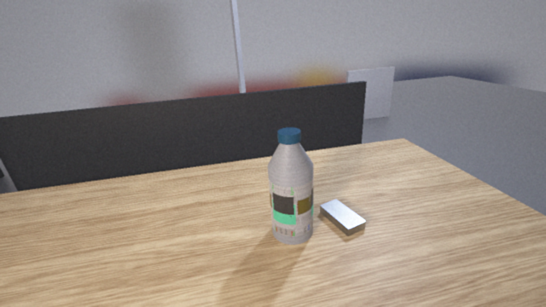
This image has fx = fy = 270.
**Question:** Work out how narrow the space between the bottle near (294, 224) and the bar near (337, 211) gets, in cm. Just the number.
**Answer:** 3.0

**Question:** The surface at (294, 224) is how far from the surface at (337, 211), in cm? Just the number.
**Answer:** 9.2

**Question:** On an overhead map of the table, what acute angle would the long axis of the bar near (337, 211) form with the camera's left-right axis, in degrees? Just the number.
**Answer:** 63

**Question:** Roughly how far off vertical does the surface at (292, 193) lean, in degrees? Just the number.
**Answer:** 0

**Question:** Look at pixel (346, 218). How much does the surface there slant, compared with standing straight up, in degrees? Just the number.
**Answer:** 90

